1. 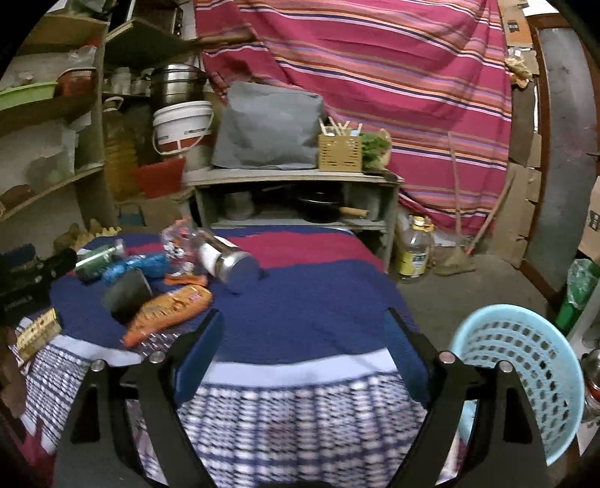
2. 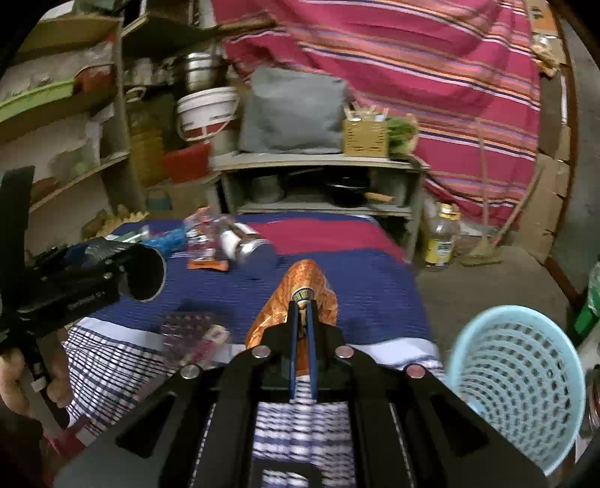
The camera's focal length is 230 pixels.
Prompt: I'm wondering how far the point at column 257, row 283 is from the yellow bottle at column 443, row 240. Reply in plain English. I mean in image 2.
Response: Close to 38.8 inches.

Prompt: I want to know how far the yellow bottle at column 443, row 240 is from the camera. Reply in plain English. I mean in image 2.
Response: Close to 38.1 inches.

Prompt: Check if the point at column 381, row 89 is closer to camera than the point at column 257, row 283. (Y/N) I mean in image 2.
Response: N

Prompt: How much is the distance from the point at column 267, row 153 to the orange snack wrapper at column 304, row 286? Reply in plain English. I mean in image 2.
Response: About 36.3 inches apart.

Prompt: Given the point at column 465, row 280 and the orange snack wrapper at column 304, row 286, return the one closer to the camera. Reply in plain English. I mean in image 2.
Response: Looks like the orange snack wrapper at column 304, row 286.

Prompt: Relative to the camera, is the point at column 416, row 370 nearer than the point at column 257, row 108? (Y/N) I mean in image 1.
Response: Y

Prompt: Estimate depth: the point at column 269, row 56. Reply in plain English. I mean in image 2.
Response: Close to 33.0 inches.

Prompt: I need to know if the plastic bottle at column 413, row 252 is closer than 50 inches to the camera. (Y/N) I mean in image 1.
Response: Y

